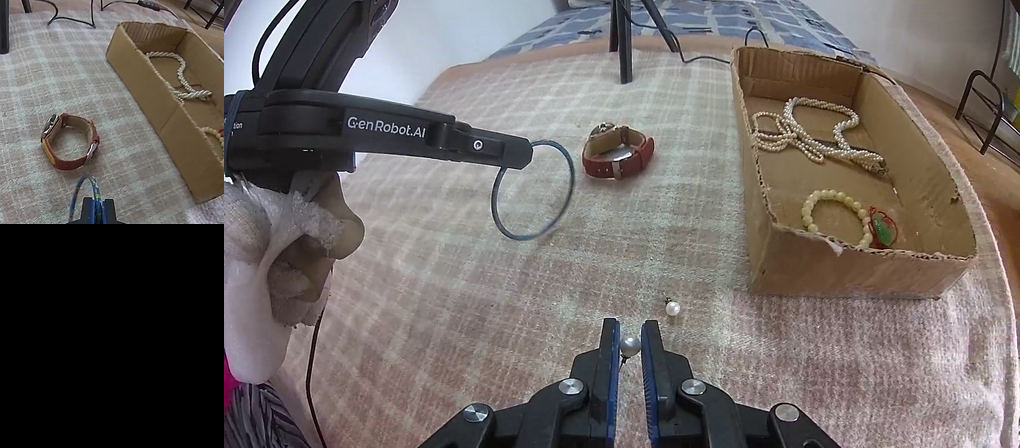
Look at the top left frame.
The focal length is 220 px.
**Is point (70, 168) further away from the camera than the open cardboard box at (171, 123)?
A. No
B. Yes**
A

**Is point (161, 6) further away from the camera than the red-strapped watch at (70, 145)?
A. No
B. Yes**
B

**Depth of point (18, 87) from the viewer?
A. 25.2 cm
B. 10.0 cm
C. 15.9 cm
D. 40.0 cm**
A

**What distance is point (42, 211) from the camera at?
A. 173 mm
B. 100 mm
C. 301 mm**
A

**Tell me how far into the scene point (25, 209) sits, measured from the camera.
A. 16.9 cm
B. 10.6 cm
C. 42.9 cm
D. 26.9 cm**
A

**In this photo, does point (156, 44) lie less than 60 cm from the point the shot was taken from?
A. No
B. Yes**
B

